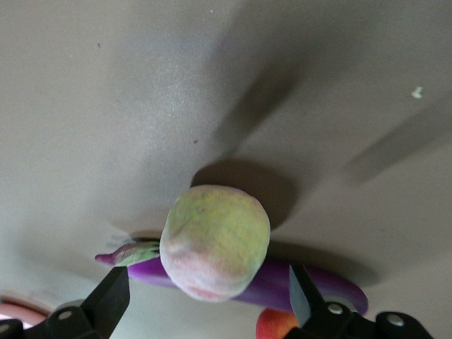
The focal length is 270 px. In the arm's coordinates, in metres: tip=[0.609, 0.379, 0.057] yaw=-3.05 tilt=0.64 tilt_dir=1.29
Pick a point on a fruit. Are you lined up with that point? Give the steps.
Fruit: at (215, 239)
Spot straight below the gripper: (210, 268)
Gap right in the picture ≈ 0.000 m
Gap up in the picture ≈ 0.012 m
Picture right, in the arm's axes = (cos(yaw), sin(yaw)) = (cos(-3.05), sin(-3.05)) = (-0.996, -0.091)
Picture up, in the arm's axes = (-sin(yaw), cos(yaw)) = (0.091, -0.996)
Move = gap right * picture right + gap up * picture up = 0.000 * (-0.996, -0.091) + 0.012 * (0.091, -0.996) = (0.001, -0.012) m
Goal = tip + move = (0.609, 0.379) + (0.001, -0.012) = (0.610, 0.367) m
Distance to move = sqrt(0.001^2 + (-0.012)^2) = 0.012 m
Lined up (within 0.02 m)? 0.012 < 0.02, so yes
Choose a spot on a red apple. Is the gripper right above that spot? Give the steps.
Red apple: at (275, 324)
Spot straight below the gripper: (210, 268)
Gap right in the picture ≈ 0.049 m
Gap up in the picture ≈ -0.119 m
Picture right, in the arm's axes = (cos(yaw), sin(yaw)) = (cos(-3.05), sin(-3.05)) = (-0.996, -0.091)
Picture up, in the arm's axes = (-sin(yaw), cos(yaw)) = (0.091, -0.996)
Move = gap right * picture right + gap up * picture up = 0.049 * (-0.996, -0.091) + (-0.119) * (0.091, -0.996) = (-0.060, 0.114) m
Goal = tip + move = (0.609, 0.379) + (-0.060, 0.114) = (0.549, 0.493) m
Distance to move = sqrt((-0.060)^2 + 0.114^2) = 0.129 m
Lined up (within 0.02 m)? 0.129 >= 0.02, so no
